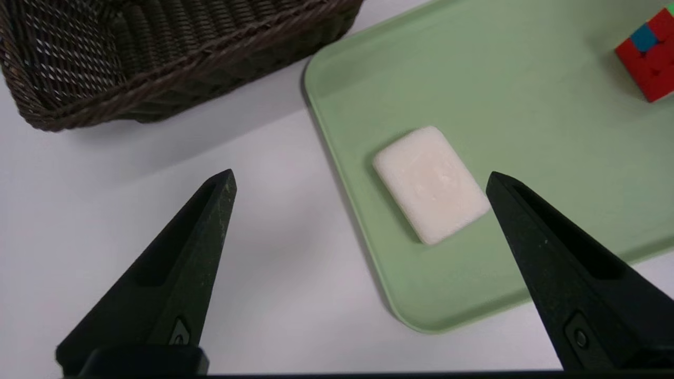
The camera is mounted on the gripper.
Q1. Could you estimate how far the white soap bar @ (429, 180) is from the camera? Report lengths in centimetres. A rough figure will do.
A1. 27 centimetres.

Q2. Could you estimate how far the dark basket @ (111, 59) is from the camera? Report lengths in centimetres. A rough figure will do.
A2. 34 centimetres.

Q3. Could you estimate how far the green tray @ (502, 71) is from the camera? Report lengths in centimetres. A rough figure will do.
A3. 30 centimetres.

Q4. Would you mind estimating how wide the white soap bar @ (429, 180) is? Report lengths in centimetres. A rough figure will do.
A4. 6 centimetres.

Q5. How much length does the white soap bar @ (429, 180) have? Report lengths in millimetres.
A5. 84 millimetres.

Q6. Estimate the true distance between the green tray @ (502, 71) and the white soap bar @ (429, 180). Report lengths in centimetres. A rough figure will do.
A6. 13 centimetres.

